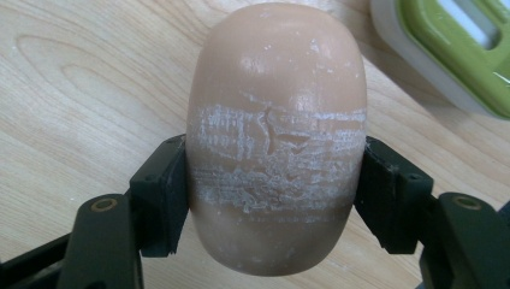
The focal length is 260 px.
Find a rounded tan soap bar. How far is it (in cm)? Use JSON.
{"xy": [274, 137], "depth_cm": 7.0}
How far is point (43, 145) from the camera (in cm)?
13.6
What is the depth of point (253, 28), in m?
0.070
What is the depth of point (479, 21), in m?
0.123
